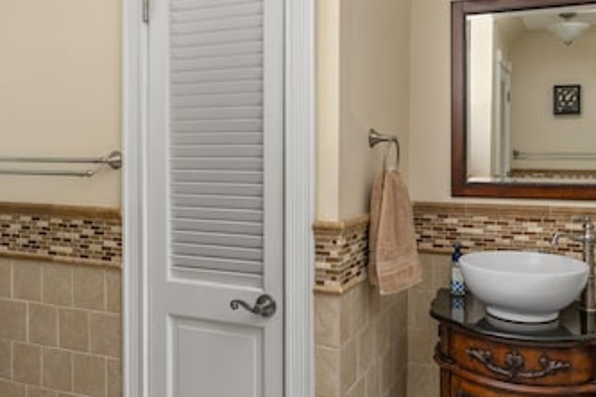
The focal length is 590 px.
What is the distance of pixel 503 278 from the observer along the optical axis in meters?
1.72

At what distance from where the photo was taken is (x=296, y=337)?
1.73m

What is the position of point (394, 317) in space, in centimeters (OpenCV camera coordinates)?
(37, 45, 220)

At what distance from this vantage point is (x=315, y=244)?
1.70m

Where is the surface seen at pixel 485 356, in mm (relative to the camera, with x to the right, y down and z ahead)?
(586, 492, 1765)

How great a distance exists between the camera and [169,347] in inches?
77.5

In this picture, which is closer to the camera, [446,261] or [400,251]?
[400,251]

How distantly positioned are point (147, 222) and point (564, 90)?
1544mm

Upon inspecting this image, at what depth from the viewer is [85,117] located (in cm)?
211

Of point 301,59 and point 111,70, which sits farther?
point 111,70

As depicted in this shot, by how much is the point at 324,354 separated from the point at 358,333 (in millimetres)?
176

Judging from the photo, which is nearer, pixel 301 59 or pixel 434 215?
pixel 301 59

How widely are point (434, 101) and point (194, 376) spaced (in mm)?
1352

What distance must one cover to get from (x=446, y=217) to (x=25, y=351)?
5.43 feet

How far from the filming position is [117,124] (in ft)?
6.68

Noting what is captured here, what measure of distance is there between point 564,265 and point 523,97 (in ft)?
2.13

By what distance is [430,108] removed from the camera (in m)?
2.30

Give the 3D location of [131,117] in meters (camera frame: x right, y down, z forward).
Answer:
(-0.53, -0.26, 1.98)

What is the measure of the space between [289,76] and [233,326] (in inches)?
30.9

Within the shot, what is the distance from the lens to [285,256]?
1740 mm

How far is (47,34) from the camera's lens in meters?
2.18
